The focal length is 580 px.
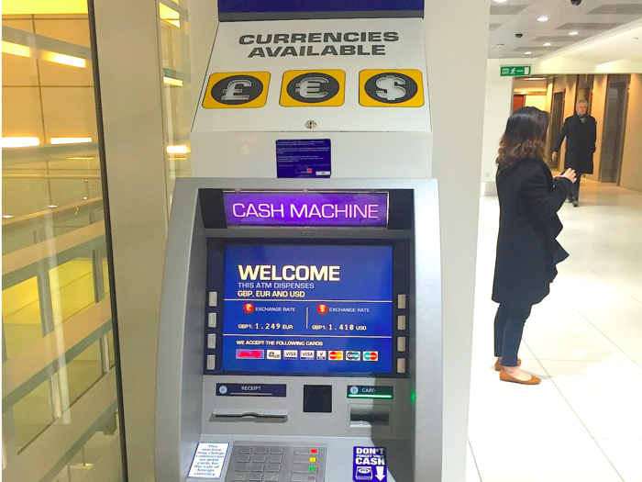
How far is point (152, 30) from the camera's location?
5.79 ft

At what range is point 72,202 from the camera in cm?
174

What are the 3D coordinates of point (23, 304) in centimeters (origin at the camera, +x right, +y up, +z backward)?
(-76, -16, -148)

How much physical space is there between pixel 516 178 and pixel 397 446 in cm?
218

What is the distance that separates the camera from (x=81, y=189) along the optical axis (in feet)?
5.85

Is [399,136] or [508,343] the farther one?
[508,343]

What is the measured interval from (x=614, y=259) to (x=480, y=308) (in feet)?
8.42

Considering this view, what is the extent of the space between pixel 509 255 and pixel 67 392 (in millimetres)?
2396

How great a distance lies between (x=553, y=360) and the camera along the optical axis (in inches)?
156

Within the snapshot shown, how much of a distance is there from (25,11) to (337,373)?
122 centimetres

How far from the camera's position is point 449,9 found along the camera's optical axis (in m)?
1.77

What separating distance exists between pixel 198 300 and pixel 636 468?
248 cm

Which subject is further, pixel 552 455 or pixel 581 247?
pixel 581 247

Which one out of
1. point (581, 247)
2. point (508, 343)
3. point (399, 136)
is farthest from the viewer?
point (581, 247)

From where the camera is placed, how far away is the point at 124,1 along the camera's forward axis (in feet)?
5.75

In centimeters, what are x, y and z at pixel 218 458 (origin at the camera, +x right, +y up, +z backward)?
(-23, -50, -131)

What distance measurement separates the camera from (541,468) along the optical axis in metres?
2.76

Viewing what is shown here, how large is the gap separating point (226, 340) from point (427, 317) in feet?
1.63

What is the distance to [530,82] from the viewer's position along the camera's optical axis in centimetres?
2045

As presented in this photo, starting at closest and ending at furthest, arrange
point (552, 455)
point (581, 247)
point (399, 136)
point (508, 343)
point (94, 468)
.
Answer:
point (399, 136) → point (94, 468) → point (552, 455) → point (508, 343) → point (581, 247)

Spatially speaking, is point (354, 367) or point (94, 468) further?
point (94, 468)

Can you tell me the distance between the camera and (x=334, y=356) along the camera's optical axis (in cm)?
139

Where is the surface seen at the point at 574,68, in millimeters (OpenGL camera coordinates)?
(5720, 3889, -12992)
